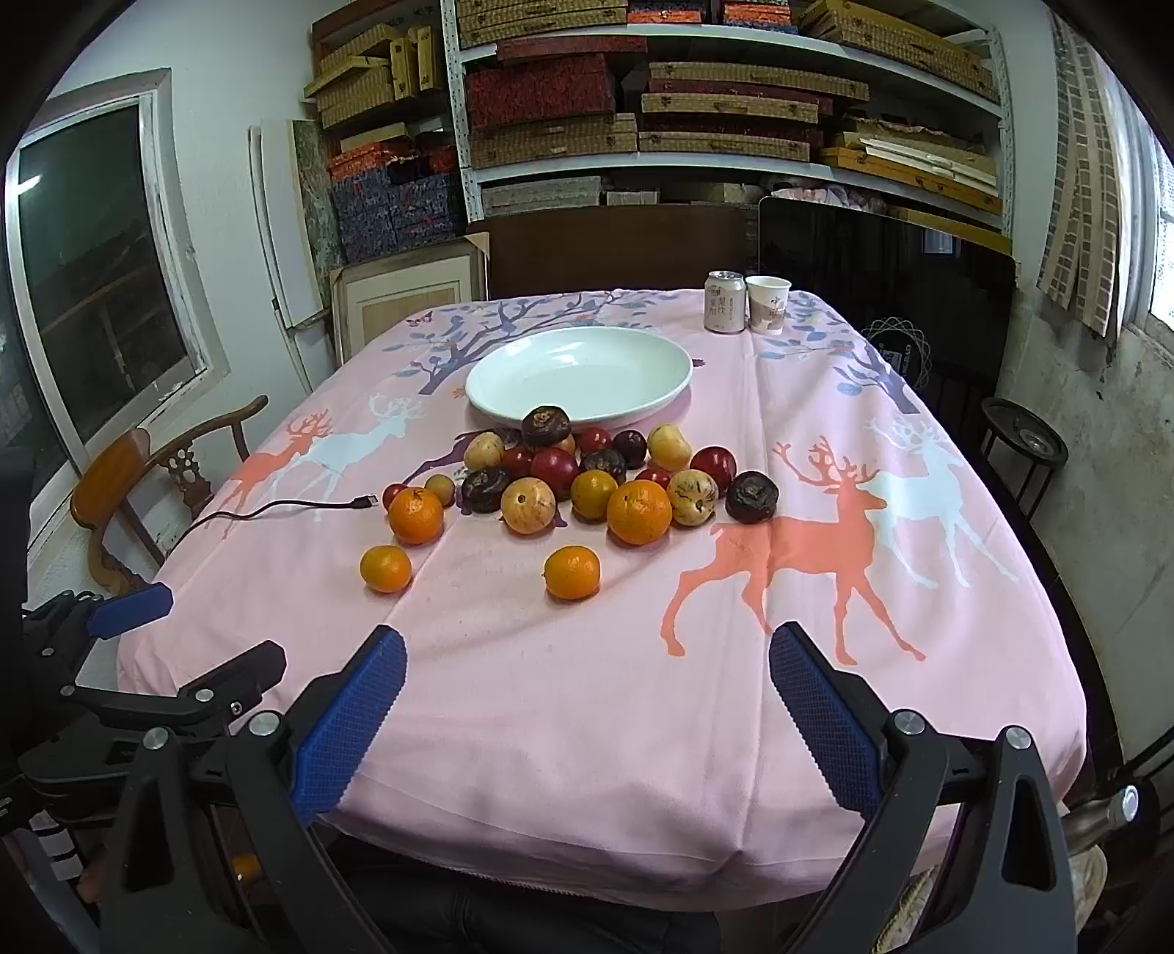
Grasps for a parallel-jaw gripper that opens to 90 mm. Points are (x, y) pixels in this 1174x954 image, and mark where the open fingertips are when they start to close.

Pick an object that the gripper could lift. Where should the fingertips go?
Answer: [[527, 578], [621, 579]]

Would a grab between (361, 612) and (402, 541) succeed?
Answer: No

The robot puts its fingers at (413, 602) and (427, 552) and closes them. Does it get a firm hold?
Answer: No

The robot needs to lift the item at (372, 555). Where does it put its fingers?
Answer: [[345, 590], [432, 558]]

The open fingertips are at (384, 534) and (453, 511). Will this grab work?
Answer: Yes

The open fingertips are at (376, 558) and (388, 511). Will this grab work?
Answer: No

